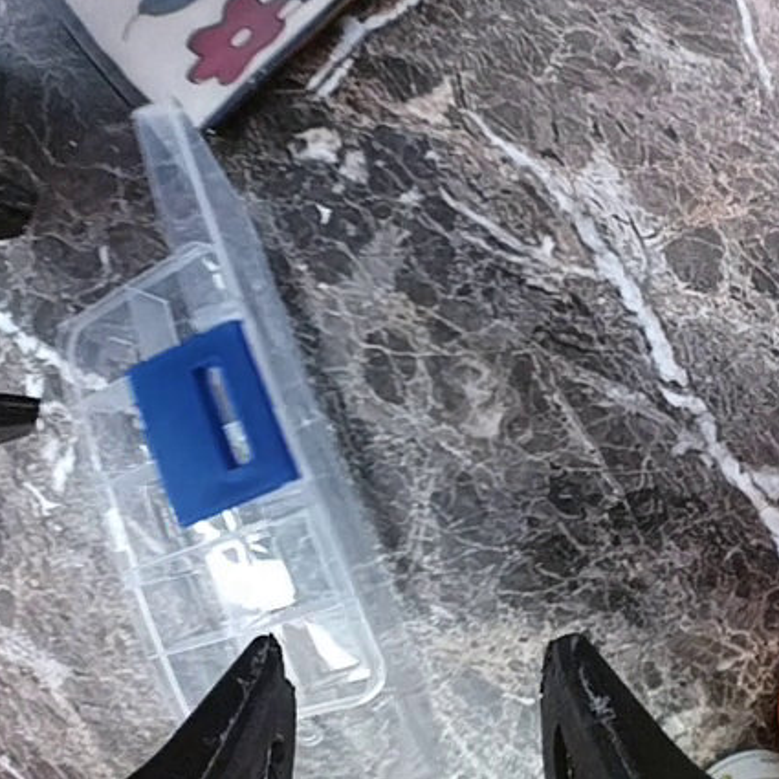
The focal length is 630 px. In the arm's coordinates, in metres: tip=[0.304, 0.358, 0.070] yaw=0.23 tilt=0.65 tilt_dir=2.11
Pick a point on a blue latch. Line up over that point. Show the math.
Blue latch: pixel (219, 446)
Spot straight below the gripper: (470, 592)
Error right in the image: about -0.022 m
Error up in the image: about 0.036 m
Image right, in the arm's axes = (cos(yaw), sin(yaw)) = (cos(0.23), sin(0.23)) = (0.974, 0.228)
Image up, in the arm's axes = (-sin(yaw), cos(yaw)) = (-0.228, 0.974)
Move = error right * image right + error up * image up = -0.022 * (0.974, 0.228) + 0.036 * (-0.228, 0.974) = (-0.030, 0.030) m
Goal = tip + move = (0.304, 0.358) + (-0.030, 0.030) = (0.274, 0.388) m
Length of the move = sqrt((-0.030)^2 + 0.030^2) = 0.042 m
Lined up before the move (within 0.02 m)? 0.042 >= 0.02, so no
